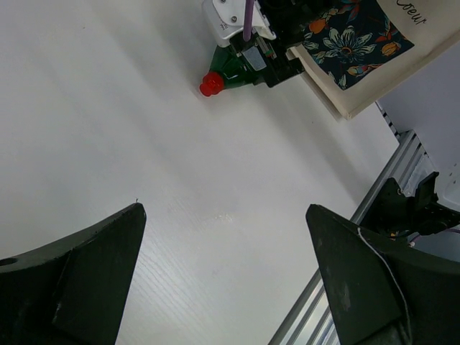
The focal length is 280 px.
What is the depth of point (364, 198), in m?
0.561
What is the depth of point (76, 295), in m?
0.083
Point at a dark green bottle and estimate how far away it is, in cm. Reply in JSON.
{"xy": [231, 72], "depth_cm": 39.8}
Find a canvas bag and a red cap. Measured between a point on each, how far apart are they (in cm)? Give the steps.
Canvas bag: pixel (419, 29), depth ~ 40.2 cm
Red cap: pixel (211, 85), depth ~ 38.4 cm
Gap across the image ~ 31.3 cm
Depth gap = 40.2 - 38.4 = 1.8 cm
Total distance = sqrt(gap across the image**2 + depth gap**2) = sqrt(31.3**2 + 1.8**2) = 31.4 cm
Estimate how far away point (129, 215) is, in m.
0.125
